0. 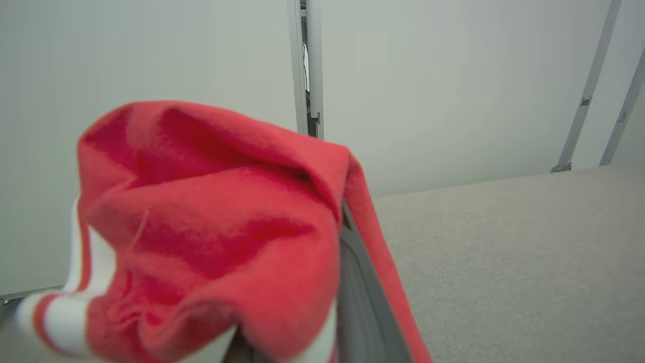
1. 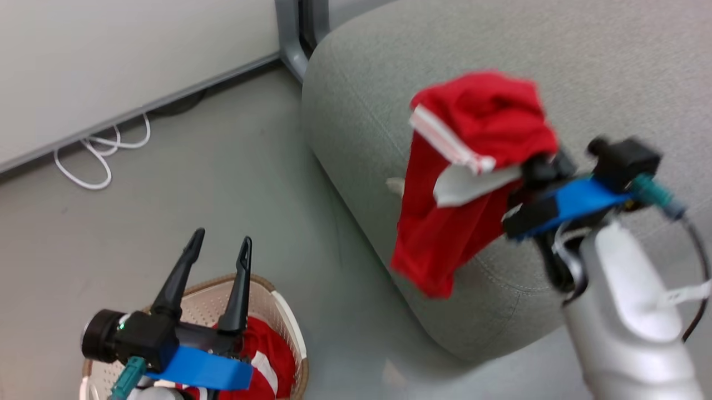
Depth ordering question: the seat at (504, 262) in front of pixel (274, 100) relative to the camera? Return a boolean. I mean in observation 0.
True
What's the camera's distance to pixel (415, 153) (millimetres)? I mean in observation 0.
About 819 millimeters.
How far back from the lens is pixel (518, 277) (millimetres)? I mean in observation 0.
About 306 millimeters.
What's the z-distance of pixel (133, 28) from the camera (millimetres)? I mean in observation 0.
About 505 millimeters.
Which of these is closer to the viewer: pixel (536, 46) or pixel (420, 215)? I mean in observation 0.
Pixel (420, 215).
